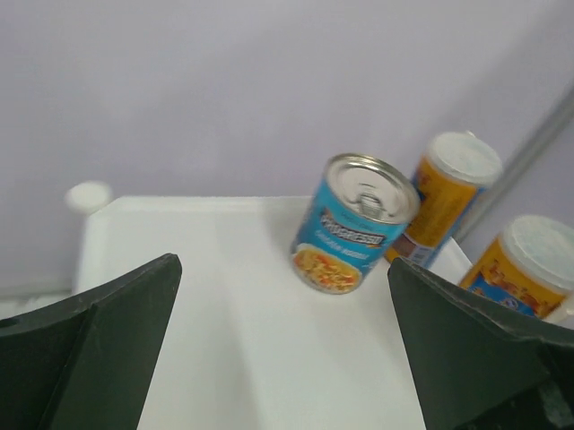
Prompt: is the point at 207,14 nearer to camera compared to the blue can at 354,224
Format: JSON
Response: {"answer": false}

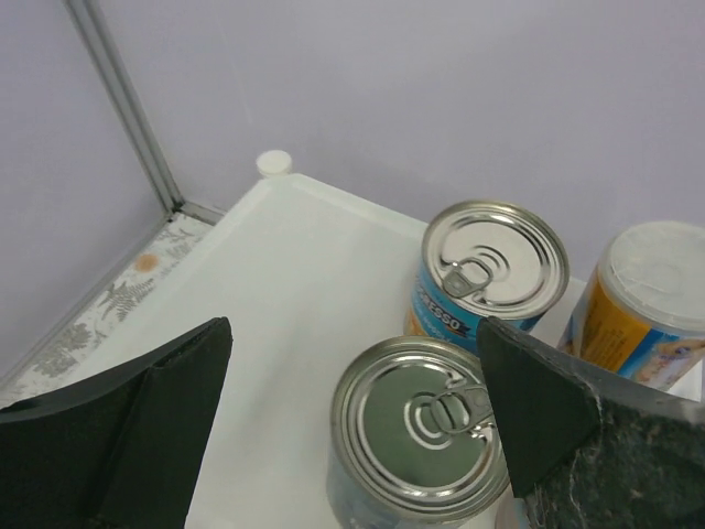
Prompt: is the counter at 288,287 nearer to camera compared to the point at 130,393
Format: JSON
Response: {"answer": false}

